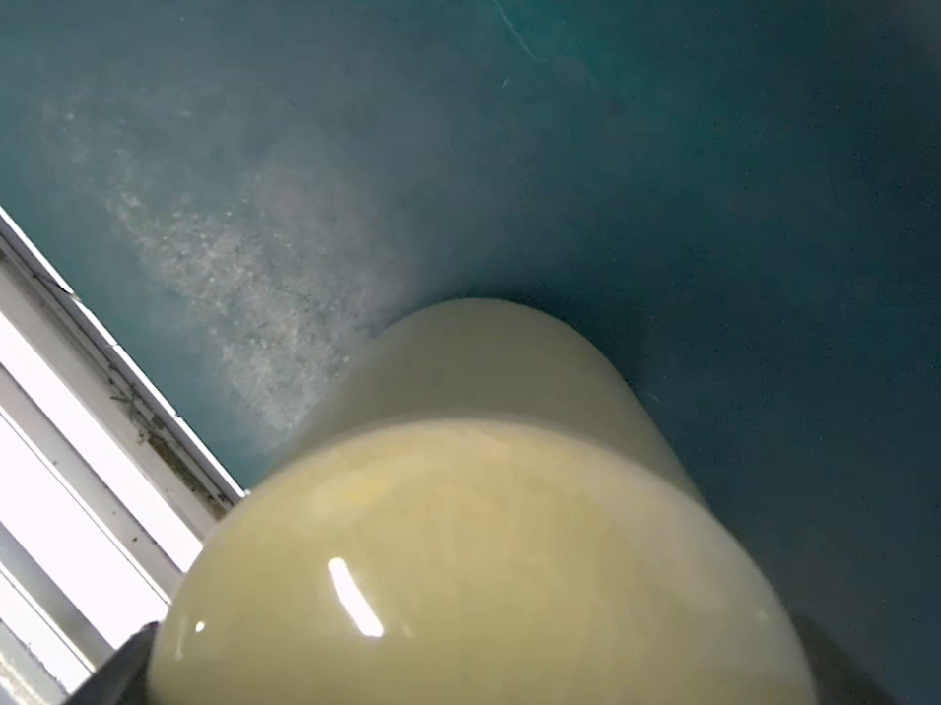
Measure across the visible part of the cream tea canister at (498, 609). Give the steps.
Physical size ≈ 6.7 cm
Edge pixels: (170, 609), (784, 609)
Size in the image = 784 − 170 = 614 px
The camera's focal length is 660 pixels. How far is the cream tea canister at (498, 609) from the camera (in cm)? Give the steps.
Depth = focal length × physical size / size in the image = 660 × 6.7 / 614 = 7.2 cm
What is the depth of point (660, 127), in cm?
16.4
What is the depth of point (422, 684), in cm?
6.6
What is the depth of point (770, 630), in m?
0.07
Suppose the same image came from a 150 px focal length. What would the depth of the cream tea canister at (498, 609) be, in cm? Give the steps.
Depth = focal length × physical size / size in the image = 150 × 6.7 / 614 = 1.6 cm
